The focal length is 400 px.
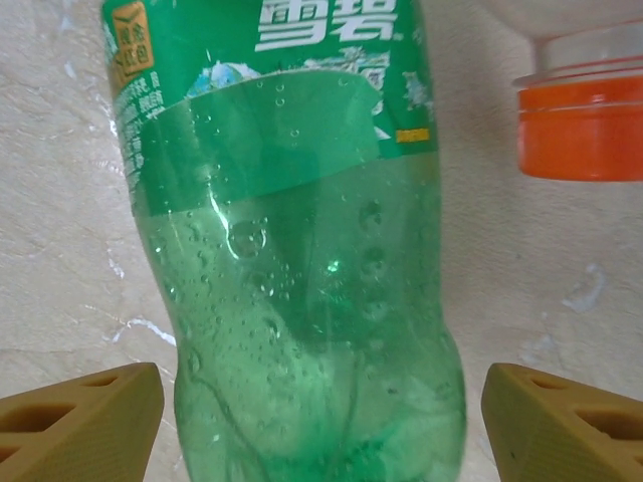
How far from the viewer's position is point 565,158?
0.229ft

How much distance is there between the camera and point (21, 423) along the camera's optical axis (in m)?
0.071

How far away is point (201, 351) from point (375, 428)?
35 mm

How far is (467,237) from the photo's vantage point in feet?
0.374

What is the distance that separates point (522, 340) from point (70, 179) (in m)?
0.148

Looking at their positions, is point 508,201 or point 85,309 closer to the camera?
point 508,201

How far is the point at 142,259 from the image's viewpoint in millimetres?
128

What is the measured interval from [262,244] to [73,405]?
0.046m

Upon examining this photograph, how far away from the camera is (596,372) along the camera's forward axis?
4.75 inches

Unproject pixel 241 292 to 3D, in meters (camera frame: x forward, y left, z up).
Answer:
(0.065, 0.013, -0.009)

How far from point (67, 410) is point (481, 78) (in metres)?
0.118

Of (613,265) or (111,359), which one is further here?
(111,359)

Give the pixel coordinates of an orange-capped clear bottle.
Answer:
[584,126]

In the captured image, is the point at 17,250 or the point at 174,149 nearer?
the point at 174,149

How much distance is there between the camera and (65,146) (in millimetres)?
120

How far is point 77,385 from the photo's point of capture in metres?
0.079

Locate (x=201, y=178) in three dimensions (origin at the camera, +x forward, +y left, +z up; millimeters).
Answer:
(61, 18, 9)

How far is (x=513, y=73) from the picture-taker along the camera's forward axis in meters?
0.102
